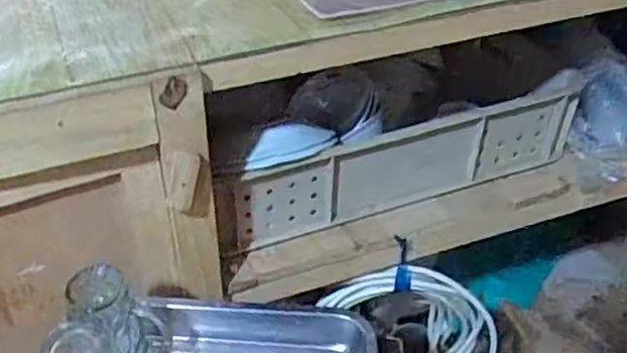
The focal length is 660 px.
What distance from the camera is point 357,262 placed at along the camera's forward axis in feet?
3.08

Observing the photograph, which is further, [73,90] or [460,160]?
[460,160]

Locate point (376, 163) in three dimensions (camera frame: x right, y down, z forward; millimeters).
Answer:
(85, -18, 920)

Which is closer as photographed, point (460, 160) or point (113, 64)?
point (113, 64)

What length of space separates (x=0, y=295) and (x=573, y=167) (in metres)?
0.85

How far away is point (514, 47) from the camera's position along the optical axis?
108.3cm

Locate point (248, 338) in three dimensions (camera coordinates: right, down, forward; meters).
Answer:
(-0.075, 0.184, 0.751)

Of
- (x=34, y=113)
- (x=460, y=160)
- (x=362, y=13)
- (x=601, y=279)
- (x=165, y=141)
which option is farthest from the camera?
(x=601, y=279)

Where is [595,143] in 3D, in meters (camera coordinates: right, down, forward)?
(0.441, -0.053, 1.094)

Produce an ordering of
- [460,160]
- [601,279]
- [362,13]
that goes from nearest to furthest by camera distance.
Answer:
[362,13] → [460,160] → [601,279]

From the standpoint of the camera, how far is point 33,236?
2.386 feet

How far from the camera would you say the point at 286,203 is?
888 mm

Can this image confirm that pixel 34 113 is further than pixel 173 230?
No

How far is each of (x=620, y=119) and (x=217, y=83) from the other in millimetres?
737

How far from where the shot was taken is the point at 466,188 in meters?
1.02

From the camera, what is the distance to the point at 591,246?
159.8 cm

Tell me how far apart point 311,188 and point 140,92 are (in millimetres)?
320

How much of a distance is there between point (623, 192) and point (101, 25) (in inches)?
34.11

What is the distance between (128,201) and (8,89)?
0.614 ft

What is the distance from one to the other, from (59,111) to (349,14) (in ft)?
1.10

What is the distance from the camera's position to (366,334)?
71.5 cm

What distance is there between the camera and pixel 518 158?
105.0 centimetres

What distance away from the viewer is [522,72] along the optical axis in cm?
115.8
